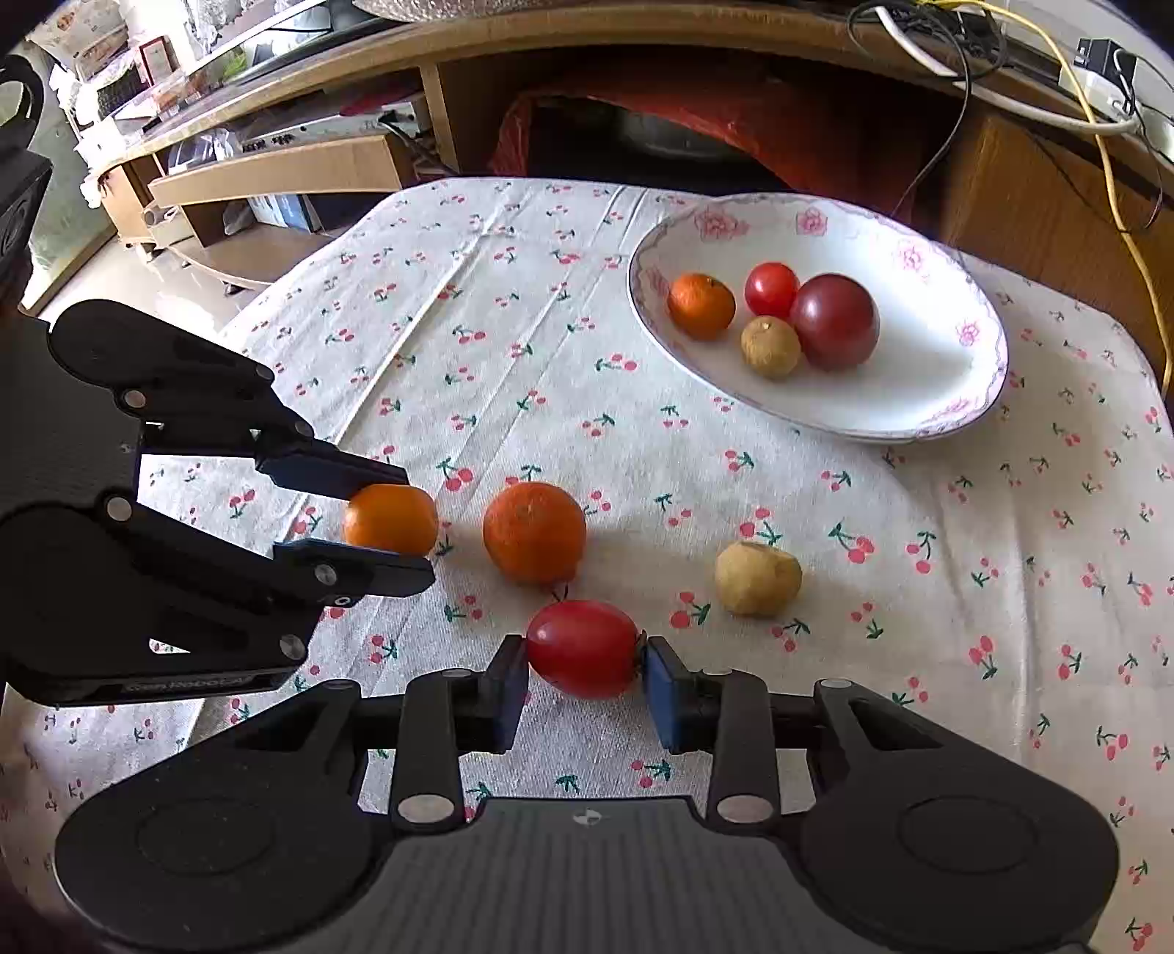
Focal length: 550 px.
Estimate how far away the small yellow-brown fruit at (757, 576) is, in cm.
17.0
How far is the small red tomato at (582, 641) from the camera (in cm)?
14.6
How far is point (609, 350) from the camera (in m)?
0.240
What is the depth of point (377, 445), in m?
0.222
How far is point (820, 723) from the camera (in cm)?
8.0
